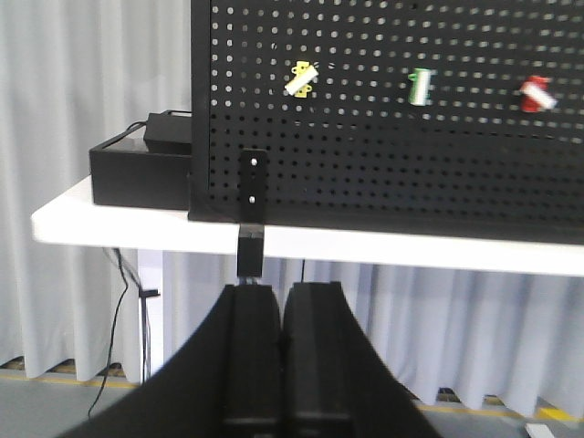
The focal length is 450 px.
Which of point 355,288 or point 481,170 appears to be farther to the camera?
point 355,288

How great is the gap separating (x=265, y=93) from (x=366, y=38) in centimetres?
12.2

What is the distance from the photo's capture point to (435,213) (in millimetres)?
544

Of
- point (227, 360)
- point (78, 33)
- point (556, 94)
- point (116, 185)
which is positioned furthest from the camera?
point (78, 33)

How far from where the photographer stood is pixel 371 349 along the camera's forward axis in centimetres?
8.7

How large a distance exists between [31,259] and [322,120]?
1.17 metres

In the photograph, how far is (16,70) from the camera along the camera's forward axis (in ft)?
3.95

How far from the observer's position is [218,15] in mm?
477

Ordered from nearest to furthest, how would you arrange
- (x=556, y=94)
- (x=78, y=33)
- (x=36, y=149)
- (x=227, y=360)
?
1. (x=227, y=360)
2. (x=556, y=94)
3. (x=78, y=33)
4. (x=36, y=149)

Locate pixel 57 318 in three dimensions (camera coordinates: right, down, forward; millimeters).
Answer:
(-706, 376, 1427)

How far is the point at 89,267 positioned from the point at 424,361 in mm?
1056

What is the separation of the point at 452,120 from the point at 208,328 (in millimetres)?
480

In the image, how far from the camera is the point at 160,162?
557 millimetres

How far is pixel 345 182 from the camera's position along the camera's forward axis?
0.53 meters

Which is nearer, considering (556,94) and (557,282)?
(556,94)

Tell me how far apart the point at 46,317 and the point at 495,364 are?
55.30 inches

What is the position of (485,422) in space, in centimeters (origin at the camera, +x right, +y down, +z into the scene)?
(63.4, 69.5, 140.9)

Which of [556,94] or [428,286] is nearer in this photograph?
[556,94]

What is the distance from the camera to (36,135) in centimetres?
126.6

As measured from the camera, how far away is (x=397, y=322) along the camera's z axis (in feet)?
4.52

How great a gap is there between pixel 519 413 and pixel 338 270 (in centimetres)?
76.3

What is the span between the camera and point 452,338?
4.621ft

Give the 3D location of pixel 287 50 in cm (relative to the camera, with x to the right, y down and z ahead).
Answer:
(0.7, -16.0, 48.6)
